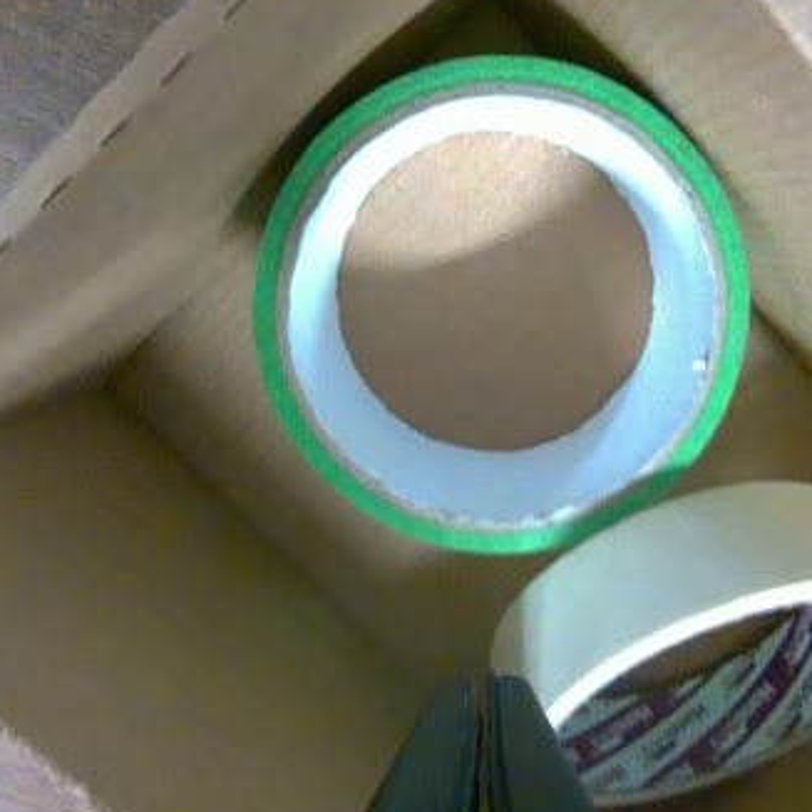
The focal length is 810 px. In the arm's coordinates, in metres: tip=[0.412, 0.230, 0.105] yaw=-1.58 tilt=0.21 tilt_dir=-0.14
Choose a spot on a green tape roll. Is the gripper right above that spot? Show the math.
Green tape roll: pixel (480, 502)
Going straight down, the gripper lands at: (478, 497)
Gap right in the picture ≈ 0.001 m
Gap up in the picture ≈ -0.002 m
Picture right, in the arm's axes = (cos(yaw), sin(yaw)) = (cos(-1.58), sin(-1.58)) = (-0.009, -1.000)
Picture up, in the arm's axes = (-sin(yaw), cos(yaw)) = (1.000, -0.009)
Move = gap right · picture right + gap up · picture up = 0.001 · (-0.009, -1.000) + (-0.002) · (1.000, -0.009) = (-0.002, -0.001) m
New position = tip + move = (0.412, 0.230) + (-0.002, -0.001) = (0.410, 0.229) m
Distance to move = √((-0.002)² + (-0.001)²) = 0.002 m
Lined up (within 0.02 m)? 0.002 < 0.02, so yes
